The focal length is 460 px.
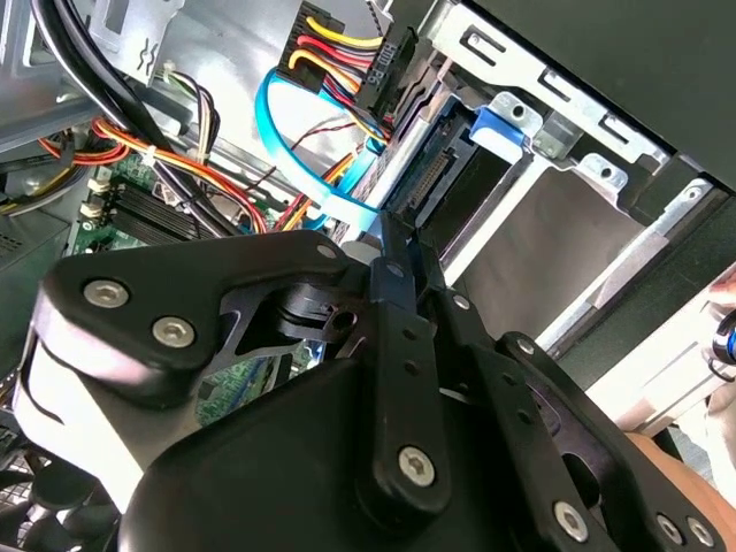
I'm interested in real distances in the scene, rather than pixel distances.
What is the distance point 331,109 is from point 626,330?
21.4 centimetres

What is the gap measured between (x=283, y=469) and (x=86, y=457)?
0.110 ft

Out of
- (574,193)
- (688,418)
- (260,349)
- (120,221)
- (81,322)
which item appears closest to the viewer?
(81,322)

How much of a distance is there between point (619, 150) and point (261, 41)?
222 millimetres

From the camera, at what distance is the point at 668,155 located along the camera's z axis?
5.17 inches

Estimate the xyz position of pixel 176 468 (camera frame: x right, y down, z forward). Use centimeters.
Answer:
(-2.4, 2.5, 5.7)

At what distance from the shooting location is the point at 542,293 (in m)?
0.215

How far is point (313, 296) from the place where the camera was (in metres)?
0.108

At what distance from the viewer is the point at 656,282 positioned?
0.477 feet

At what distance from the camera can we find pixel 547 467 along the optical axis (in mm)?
74

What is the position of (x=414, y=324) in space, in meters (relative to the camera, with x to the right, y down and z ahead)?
(0.010, 0.011, 0.098)

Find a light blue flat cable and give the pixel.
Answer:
(292, 162)

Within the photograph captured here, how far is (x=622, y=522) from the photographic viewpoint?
8.1cm

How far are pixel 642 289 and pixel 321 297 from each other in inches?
4.24

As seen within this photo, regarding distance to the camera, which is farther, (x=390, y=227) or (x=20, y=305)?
(x=20, y=305)

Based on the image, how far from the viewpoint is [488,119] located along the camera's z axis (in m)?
0.137

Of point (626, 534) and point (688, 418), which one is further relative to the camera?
point (688, 418)

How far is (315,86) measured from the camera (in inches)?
5.87
